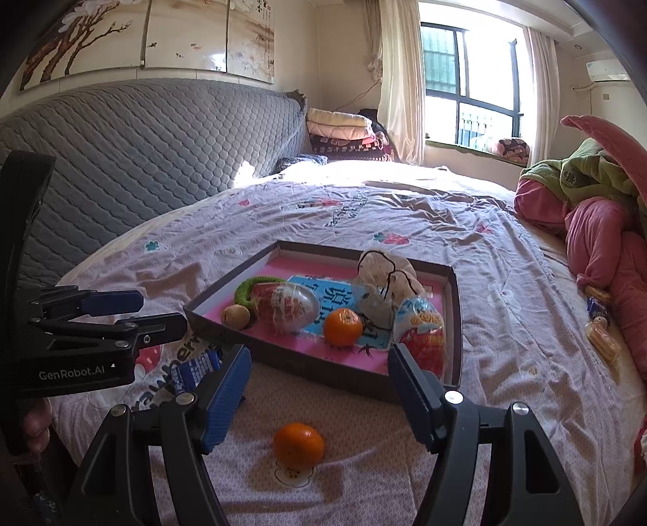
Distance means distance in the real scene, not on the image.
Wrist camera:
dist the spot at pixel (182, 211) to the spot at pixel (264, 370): 28.0 inches
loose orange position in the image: (298, 444)
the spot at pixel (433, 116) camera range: 98.4 inches
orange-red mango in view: N
